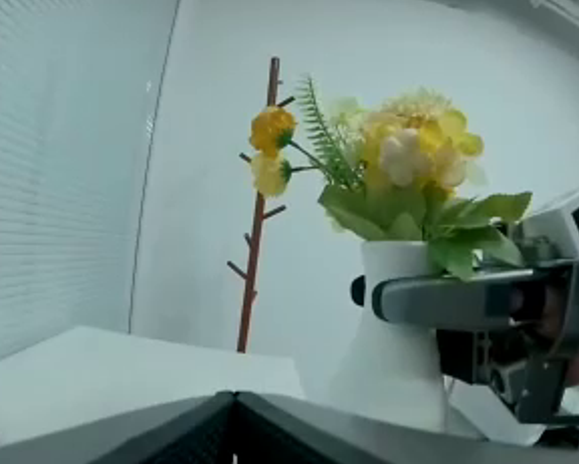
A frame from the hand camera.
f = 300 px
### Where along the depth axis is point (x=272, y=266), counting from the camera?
about 1.39 metres

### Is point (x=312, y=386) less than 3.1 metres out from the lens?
yes

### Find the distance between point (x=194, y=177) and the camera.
about 1.39 metres

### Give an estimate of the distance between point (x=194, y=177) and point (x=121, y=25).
about 0.75 metres

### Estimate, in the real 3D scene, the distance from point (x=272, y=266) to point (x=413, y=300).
about 1.23 metres

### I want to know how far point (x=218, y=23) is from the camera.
about 1.46 metres

